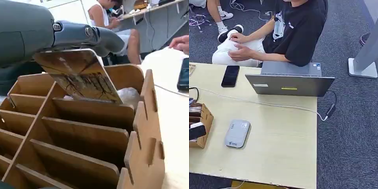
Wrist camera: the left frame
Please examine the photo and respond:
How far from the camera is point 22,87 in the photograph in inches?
10.48

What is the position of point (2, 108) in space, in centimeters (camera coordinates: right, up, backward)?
(-14.3, -2.2, -24.8)

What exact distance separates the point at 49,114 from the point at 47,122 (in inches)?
0.55

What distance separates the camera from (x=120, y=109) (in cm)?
14.4

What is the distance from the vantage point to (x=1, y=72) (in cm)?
58.4

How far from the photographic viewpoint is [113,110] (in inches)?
5.86

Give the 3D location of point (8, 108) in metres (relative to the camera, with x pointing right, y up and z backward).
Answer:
(-0.138, -0.022, -0.258)

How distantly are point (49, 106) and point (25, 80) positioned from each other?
0.303ft

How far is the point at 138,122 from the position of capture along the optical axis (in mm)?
124

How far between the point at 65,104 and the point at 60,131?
1.14 inches

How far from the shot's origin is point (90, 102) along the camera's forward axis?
0.16 meters

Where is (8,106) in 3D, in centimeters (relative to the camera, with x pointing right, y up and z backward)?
(-13.8, -1.9, -25.8)

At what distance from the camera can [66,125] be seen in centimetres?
15.7

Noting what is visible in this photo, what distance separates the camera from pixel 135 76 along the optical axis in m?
0.16

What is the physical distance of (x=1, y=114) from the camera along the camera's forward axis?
23.2cm

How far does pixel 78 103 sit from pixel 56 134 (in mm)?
42

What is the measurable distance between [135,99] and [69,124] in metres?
0.06
